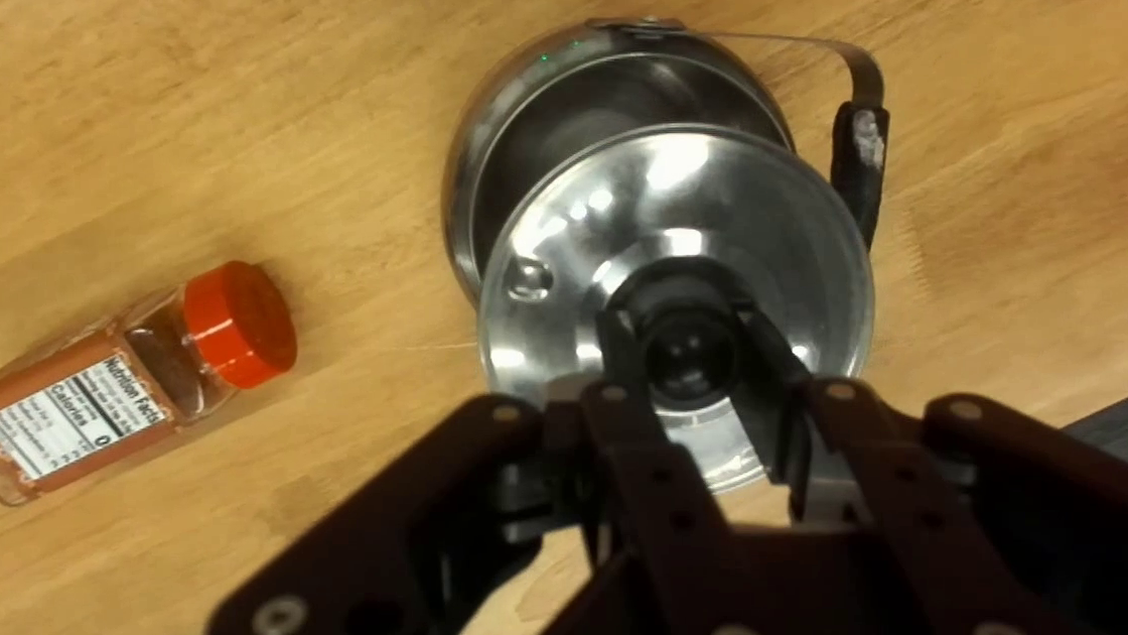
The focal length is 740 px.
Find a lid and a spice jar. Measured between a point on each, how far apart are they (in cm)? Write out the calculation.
Lid: pixel (233, 301), depth ≈ 24.7 cm
Spice jar: pixel (103, 390), depth ≈ 24.0 cm
Gap across the image ≈ 4.9 cm
Depth gap = 24.7 - 24.0 = 0.7 cm
Straight-line distance = sqrt(gap across the image^2 + depth gap^2) = sqrt(4.9^2 + 0.7^2) = 4.9 cm
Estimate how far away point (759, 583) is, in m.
0.076
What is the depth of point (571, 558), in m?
0.343
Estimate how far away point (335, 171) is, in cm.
26.8
